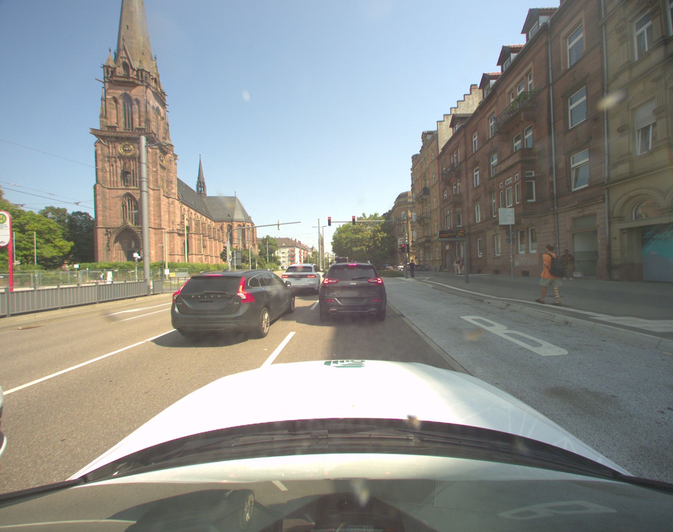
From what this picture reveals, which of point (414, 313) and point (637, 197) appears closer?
point (414, 313)

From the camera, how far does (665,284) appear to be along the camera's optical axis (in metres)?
10.3

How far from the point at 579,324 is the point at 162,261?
189 feet

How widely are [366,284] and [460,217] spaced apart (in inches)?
1104

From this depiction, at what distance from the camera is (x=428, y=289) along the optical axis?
13586mm

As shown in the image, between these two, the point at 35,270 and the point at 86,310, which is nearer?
the point at 86,310

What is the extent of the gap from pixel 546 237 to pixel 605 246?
3.56 metres

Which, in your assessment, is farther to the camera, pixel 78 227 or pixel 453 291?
pixel 78 227

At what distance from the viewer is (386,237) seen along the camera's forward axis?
67481 millimetres

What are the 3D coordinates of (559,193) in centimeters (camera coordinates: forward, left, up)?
(1562, -1351, 437)

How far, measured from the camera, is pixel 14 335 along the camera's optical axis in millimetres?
6750

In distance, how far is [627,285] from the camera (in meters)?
10.6

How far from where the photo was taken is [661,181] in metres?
10.6

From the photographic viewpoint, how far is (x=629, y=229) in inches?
480

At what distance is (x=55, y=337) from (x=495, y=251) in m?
26.9

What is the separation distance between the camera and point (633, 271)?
12.2 metres

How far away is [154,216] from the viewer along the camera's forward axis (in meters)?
58.2

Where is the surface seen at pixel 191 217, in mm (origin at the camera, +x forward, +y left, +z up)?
(77248, 45998, 14273)

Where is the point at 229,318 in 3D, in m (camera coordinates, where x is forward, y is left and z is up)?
(4.88, 2.16, -1.03)

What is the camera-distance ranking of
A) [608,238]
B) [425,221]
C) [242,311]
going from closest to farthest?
[242,311] → [608,238] → [425,221]

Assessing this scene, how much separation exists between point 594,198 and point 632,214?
1788mm

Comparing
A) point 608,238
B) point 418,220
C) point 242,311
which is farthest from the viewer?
point 418,220

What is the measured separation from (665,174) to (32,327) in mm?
24017
